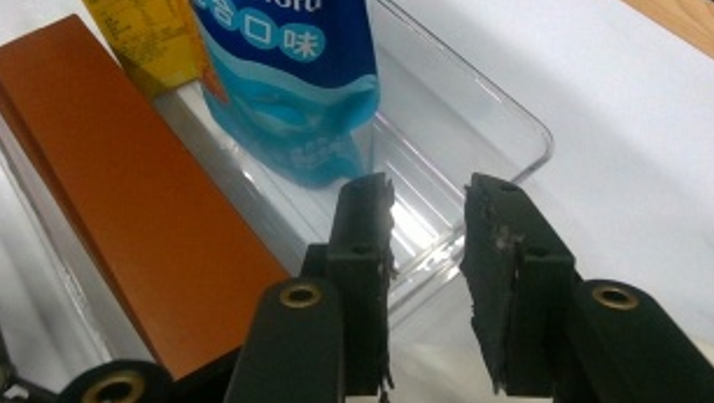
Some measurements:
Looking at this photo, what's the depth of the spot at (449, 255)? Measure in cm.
23.5
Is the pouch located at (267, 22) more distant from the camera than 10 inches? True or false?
False
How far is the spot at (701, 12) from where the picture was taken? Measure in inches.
13.6
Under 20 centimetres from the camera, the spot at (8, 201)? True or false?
False
